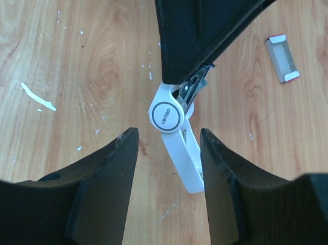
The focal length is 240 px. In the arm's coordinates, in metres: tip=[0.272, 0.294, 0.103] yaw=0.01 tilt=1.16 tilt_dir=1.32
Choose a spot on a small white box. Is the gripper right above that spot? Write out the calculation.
Small white box: pixel (282, 58)
Spot straight below the gripper: (157, 136)
Error right in the picture ≈ 0.233 m
Error up in the picture ≈ 0.129 m
Picture right, in the arm's axes = (cos(yaw), sin(yaw)) = (cos(0.01), sin(0.01)) = (1.000, 0.010)
Picture up, in the arm's axes = (-sin(yaw), cos(yaw)) = (-0.010, 1.000)
Move = error right × picture right + error up × picture up = 0.233 × (1.000, 0.010) + 0.129 × (-0.010, 1.000) = (0.232, 0.131) m
Goal = tip + move = (0.272, 0.294) + (0.232, 0.131) = (0.504, 0.425) m
Distance to move = √(0.232² + 0.131²) = 0.266 m
Lined up (within 0.02 m)? 0.266 ≥ 0.02, so no
